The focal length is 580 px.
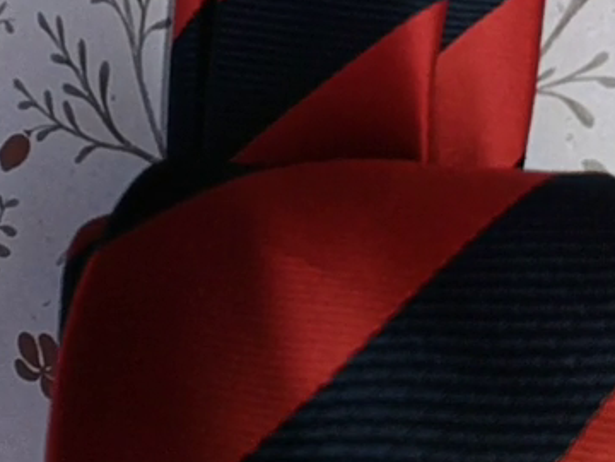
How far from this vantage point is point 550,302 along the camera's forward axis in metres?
0.048

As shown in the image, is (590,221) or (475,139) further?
(475,139)

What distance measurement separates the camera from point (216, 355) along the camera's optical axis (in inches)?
1.87

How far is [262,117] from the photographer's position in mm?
85

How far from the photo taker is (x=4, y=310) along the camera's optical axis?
0.121m

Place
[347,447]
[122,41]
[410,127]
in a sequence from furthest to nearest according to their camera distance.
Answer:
1. [122,41]
2. [410,127]
3. [347,447]

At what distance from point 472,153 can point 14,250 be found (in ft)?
0.314

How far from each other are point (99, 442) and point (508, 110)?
7.5 centimetres

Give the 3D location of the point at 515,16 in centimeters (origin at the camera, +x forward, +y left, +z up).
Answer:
(8.3, -3.2, 3.3)

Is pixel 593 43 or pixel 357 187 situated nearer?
pixel 357 187

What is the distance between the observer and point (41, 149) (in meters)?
0.110

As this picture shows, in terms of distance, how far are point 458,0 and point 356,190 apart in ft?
0.132

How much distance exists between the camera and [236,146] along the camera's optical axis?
8.7 cm

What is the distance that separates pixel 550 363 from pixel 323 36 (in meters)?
0.054

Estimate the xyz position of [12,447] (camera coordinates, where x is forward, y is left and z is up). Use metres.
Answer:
(0.131, 0.076, -0.056)

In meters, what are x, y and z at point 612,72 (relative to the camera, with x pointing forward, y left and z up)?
(0.091, -0.054, 0.028)

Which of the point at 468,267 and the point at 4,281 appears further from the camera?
the point at 4,281

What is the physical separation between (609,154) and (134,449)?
9.0 centimetres

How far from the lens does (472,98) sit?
0.276ft

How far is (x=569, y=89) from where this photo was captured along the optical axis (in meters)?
0.093

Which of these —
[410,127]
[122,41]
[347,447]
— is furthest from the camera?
[122,41]

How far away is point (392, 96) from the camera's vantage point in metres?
0.079

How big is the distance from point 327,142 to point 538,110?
0.132 ft
